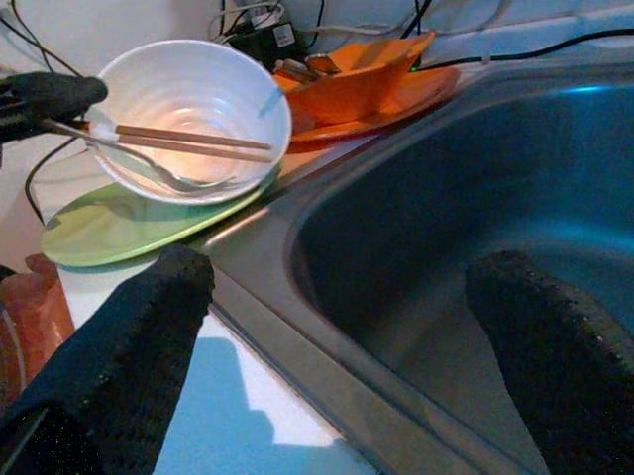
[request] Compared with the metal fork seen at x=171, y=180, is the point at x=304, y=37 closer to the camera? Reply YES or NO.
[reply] NO
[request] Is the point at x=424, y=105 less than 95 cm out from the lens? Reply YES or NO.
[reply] YES
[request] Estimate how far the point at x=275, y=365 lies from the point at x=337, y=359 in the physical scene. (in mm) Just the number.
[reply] 28
